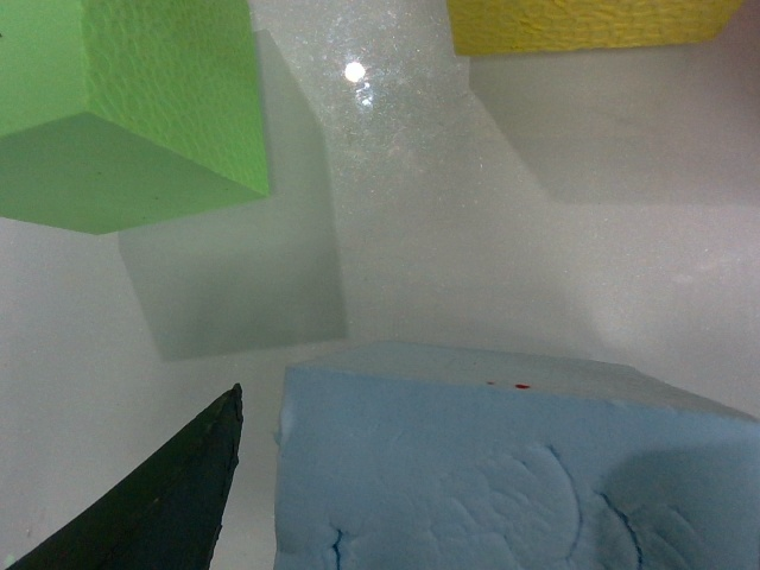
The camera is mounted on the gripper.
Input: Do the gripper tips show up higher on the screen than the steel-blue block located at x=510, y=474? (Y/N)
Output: Y
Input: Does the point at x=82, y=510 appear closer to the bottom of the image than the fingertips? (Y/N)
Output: Y
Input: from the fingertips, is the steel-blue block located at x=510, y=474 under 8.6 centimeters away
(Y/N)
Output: Y
